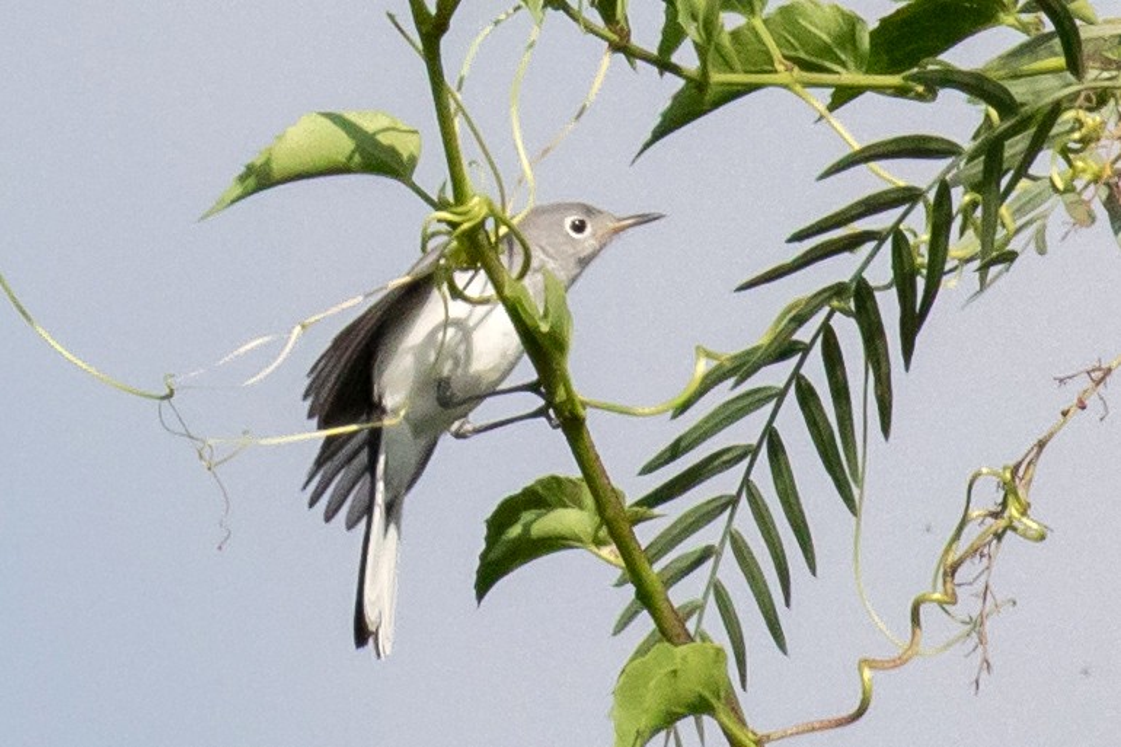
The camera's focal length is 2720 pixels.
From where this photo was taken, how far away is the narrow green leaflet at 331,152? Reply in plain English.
The narrow green leaflet at 331,152 lies at roughly 59.8 centimetres from the camera.
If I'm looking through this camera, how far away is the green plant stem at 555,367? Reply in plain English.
The depth at the green plant stem at 555,367 is 58.6 centimetres.
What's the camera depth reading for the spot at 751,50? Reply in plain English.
In this image, the depth of the spot at 751,50 is roughly 63.7 centimetres.
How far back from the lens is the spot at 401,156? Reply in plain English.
The spot at 401,156 lies at roughly 59.7 centimetres from the camera.
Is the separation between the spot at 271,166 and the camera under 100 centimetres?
yep
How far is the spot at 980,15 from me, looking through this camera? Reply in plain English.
The distance from the camera to the spot at 980,15 is 63.7 centimetres.
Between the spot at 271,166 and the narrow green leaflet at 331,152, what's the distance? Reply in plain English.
The 3D distance between the spot at 271,166 and the narrow green leaflet at 331,152 comes to 1.4 centimetres.
